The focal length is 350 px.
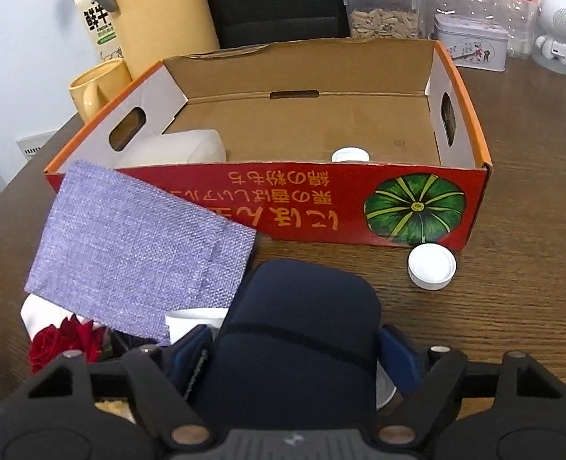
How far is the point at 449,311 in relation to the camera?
7.32 inches

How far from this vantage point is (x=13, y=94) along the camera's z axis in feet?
2.854

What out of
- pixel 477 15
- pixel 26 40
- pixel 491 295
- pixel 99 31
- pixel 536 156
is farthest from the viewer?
pixel 26 40

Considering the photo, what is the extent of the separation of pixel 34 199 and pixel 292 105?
34.6cm

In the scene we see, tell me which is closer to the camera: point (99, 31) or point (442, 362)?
point (442, 362)

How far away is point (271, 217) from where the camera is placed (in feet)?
0.742

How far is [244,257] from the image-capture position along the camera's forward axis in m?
0.217

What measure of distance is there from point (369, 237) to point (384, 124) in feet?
0.526

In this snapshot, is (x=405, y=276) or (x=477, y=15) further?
(x=477, y=15)

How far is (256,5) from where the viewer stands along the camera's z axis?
45.9 centimetres

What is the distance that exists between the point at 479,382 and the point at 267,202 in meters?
0.162

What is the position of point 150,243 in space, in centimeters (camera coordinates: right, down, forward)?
(-8.2, 0.7, 20.7)

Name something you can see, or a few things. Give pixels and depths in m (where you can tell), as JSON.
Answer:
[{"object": "red rose", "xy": [65, 340], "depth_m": 0.164}, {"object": "red cardboard box", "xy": [342, 210], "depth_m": 0.206}, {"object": "navy blue pouch", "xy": [302, 333]}, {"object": "lilac woven cloth", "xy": [138, 252], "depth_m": 0.205}]

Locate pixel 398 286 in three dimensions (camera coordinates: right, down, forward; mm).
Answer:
(70, 34, 204)

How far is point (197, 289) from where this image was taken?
0.668 feet

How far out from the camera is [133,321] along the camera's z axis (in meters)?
0.193

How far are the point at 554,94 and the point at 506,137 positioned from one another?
0.185 meters

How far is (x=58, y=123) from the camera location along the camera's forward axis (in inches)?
36.65
